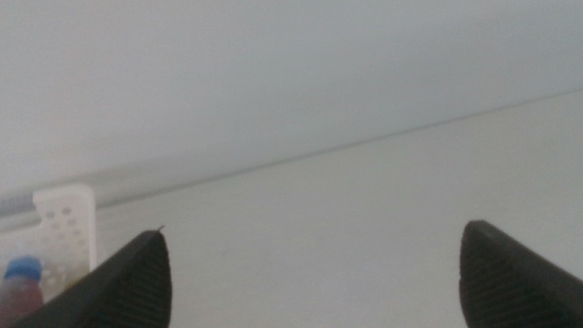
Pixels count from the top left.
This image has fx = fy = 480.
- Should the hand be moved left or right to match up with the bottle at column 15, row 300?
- Left.
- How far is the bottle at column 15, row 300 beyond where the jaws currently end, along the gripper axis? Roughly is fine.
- 0.26 metres.
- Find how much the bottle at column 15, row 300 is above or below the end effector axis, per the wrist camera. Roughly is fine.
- Down: 0.22 metres.
